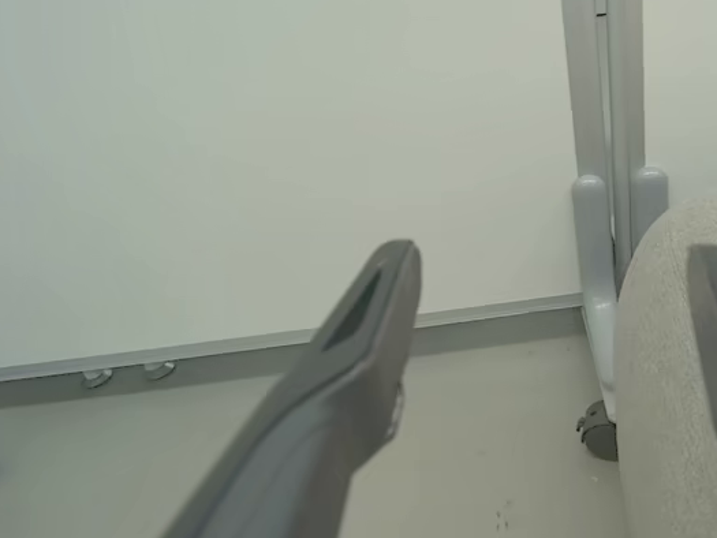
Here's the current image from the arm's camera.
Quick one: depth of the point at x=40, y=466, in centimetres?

Depth: 93.7 cm.

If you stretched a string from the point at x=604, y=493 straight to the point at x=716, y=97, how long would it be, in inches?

Around 16.9 in.

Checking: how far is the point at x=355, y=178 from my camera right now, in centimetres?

Roughly 76.6 cm.

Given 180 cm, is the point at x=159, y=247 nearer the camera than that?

yes

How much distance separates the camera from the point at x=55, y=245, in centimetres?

Looks like 87.4 cm.

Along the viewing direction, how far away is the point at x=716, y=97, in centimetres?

Approximately 64.4 cm.

